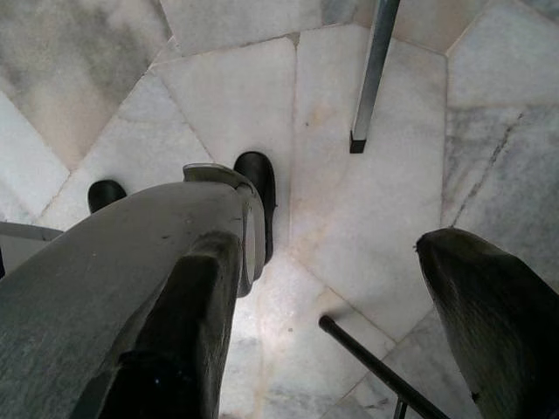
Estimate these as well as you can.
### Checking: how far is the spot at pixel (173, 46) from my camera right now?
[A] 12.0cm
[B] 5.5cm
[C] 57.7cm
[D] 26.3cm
C

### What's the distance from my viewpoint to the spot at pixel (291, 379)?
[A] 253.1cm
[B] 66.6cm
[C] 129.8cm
B

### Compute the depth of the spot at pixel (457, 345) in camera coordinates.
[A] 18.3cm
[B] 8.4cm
B

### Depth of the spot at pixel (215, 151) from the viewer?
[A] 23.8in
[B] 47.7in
A

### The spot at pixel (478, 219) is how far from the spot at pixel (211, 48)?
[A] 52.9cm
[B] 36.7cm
A

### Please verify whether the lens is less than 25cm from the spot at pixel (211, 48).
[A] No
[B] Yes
A

